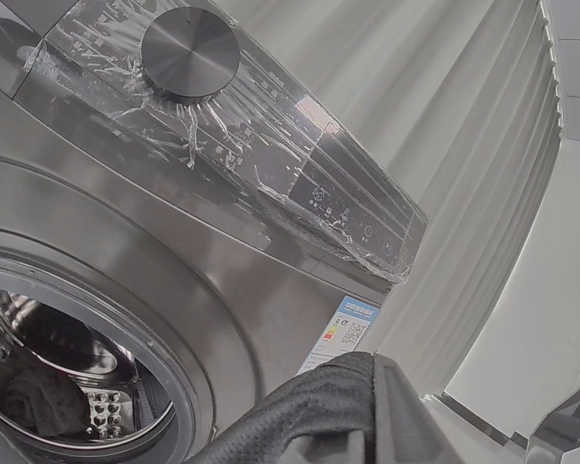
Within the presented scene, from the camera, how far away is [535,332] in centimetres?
147.1

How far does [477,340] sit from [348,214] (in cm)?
236.1

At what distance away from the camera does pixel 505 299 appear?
5.681 feet

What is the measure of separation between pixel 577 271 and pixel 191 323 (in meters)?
2.60

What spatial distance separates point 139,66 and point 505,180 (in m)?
1.67

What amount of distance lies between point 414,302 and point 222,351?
1092mm

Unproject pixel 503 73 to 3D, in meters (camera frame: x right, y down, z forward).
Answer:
(0.979, -0.781, 0.882)

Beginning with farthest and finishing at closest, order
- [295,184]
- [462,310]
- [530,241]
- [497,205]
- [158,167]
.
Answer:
1. [530,241]
2. [462,310]
3. [497,205]
4. [295,184]
5. [158,167]

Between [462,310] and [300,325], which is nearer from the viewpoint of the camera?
[300,325]

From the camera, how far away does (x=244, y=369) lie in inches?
9.69

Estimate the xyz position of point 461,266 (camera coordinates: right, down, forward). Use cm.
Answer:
(88.3, 19.6, 120.7)

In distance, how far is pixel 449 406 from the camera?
5.770 ft

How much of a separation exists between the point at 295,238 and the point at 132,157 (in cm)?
12.8

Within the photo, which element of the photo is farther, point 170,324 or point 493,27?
point 493,27

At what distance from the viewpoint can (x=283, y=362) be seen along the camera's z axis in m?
0.26

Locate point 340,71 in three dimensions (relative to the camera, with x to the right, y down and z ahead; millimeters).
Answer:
(117, -432, 643)

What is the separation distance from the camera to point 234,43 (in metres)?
0.15

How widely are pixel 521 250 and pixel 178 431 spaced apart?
100.39 inches

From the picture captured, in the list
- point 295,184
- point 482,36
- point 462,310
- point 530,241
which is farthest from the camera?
point 530,241

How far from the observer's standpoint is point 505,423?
1.39 metres

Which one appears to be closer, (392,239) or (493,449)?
(392,239)

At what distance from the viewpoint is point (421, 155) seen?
825 millimetres

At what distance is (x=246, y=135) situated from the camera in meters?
0.17
